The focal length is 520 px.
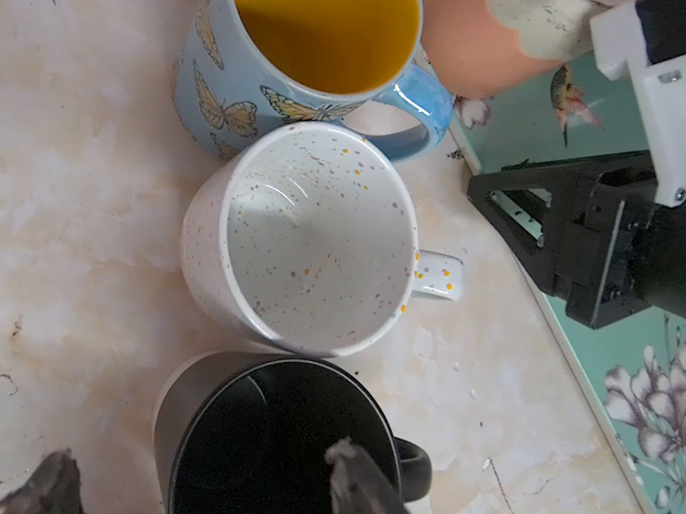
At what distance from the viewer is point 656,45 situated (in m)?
0.275

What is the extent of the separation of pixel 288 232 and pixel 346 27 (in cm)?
11.0

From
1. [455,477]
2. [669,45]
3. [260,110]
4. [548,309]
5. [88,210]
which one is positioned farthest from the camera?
[548,309]

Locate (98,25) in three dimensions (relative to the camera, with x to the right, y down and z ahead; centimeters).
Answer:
(-13.6, -12.2, 25.8)

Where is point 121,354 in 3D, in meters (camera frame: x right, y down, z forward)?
(-0.115, 0.048, 0.259)

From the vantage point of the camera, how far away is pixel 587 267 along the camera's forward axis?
29.0cm

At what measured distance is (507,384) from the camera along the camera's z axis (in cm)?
38.0

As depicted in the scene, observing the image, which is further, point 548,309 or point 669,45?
point 548,309

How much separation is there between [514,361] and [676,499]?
14.3 cm

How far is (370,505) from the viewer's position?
0.091 meters

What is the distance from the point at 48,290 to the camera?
0.793 ft

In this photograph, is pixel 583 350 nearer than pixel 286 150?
No

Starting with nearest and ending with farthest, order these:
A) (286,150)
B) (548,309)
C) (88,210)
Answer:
(286,150) → (88,210) → (548,309)

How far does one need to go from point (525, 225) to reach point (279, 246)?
165 mm

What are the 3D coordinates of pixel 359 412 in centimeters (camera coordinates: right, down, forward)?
(0.3, 5.5, 22.0)

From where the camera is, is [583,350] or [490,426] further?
[583,350]

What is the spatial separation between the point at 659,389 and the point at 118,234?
376 mm

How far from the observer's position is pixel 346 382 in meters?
0.211

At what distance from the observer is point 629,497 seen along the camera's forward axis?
0.421 meters

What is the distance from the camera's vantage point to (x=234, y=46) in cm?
18.6

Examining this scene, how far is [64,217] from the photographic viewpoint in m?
0.246

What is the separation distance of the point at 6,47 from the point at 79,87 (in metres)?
0.043

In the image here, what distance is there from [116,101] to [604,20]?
24.8 centimetres
